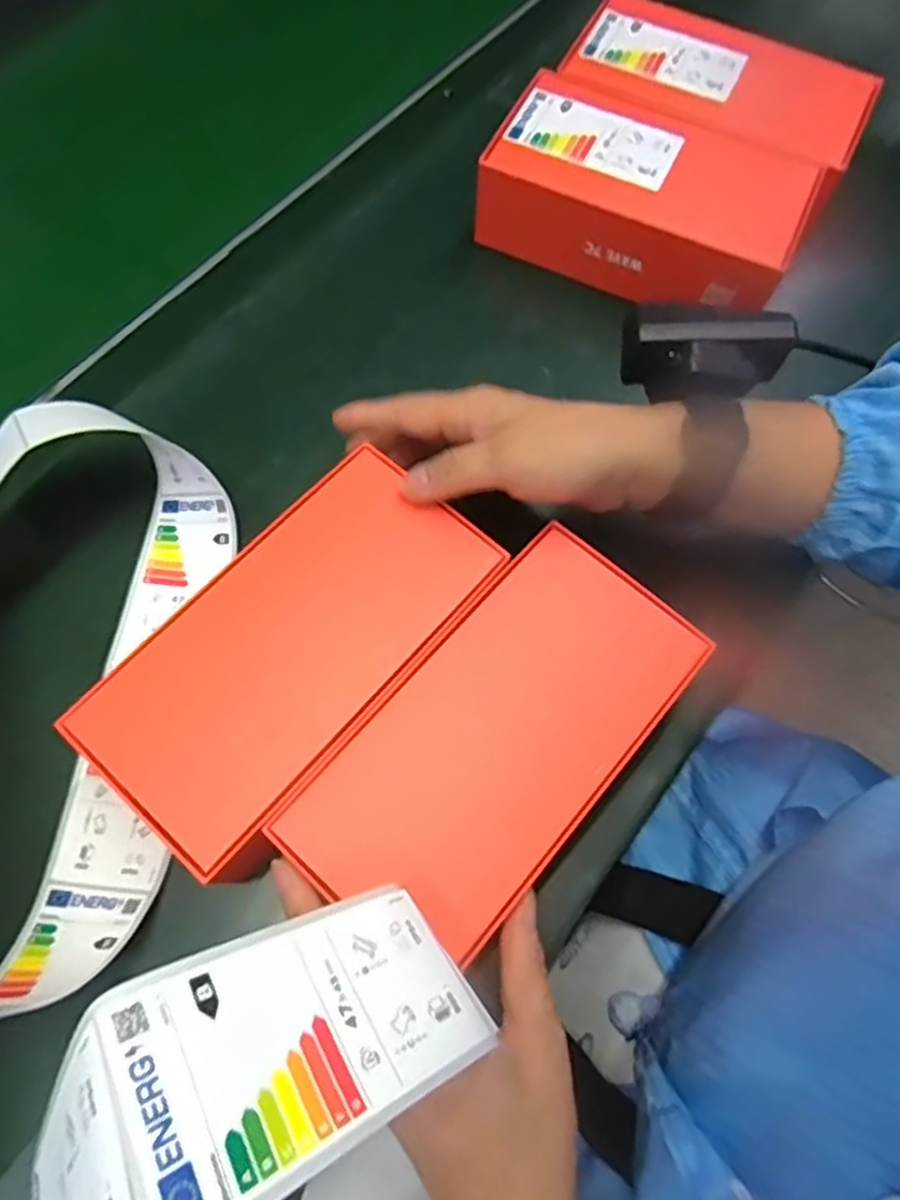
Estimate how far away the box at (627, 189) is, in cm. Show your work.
Endpoints: (482, 152), (790, 264)
True span ≈ 20.0 cm
Span in the image = √((790 - 482)² + (264 - 152)²) = 328 px
Focal length ≈ 720 px
Distance = focal length · true span / span in the image = 720 · 20.0 / 328 = 43.9 cm
